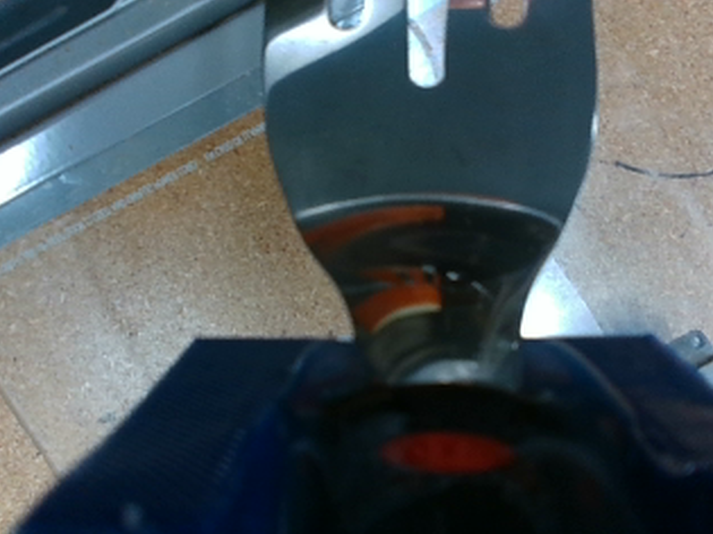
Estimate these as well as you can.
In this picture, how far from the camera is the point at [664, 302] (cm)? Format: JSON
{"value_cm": 26.9}
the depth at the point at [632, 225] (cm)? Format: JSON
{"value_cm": 26.7}
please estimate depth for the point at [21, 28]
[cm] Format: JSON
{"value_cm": 17.3}
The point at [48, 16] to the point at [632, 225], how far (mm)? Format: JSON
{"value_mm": 210}
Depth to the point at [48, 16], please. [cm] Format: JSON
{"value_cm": 17.3}
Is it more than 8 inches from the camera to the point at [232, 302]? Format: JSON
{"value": true}
